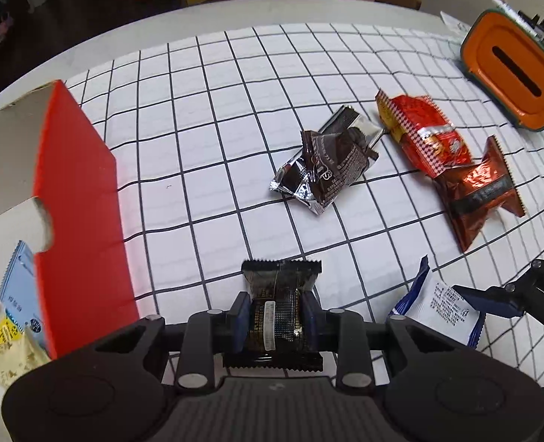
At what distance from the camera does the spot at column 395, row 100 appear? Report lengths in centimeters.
23.3 cm

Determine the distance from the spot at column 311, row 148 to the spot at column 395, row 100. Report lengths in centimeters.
11.0 cm

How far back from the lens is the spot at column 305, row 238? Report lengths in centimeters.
21.3 cm

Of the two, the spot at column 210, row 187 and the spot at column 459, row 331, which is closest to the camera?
the spot at column 459, row 331

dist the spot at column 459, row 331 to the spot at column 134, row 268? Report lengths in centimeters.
23.9 cm

